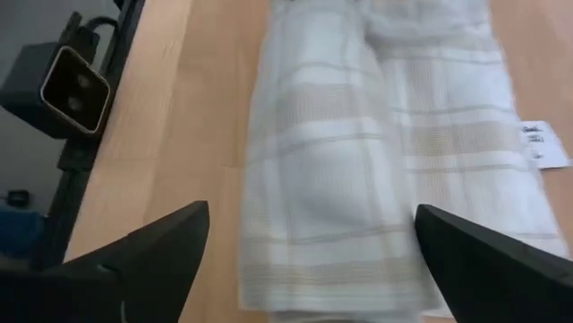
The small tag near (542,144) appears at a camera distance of 18.7 centimeters.
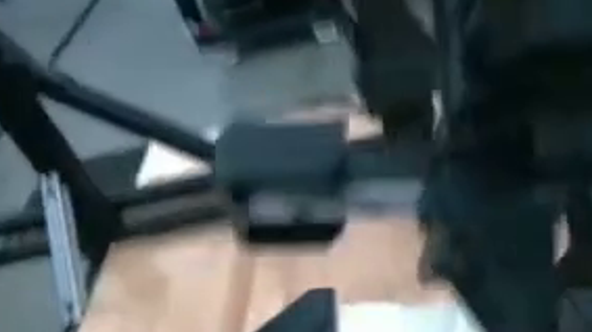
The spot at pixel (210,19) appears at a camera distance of 309.7 centimeters.
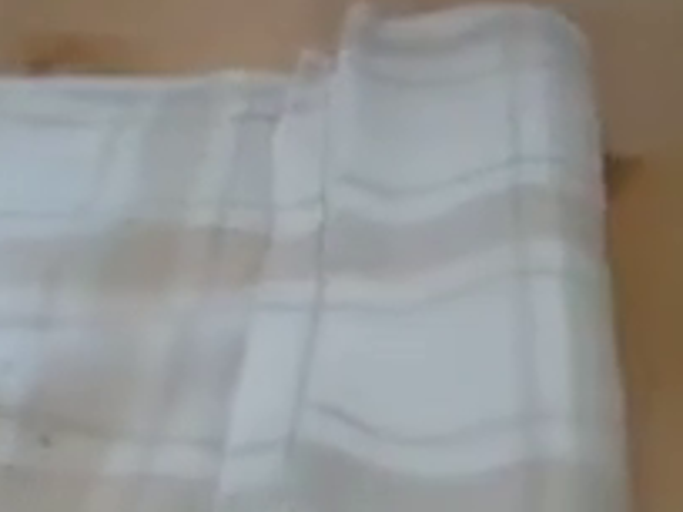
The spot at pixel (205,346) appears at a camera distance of 25.7 centimeters.
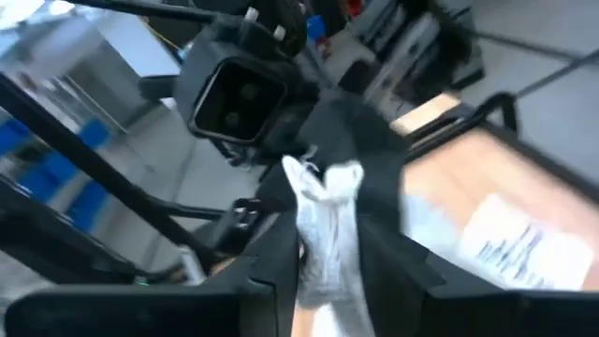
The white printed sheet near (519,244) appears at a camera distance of 44.9 centimeters.
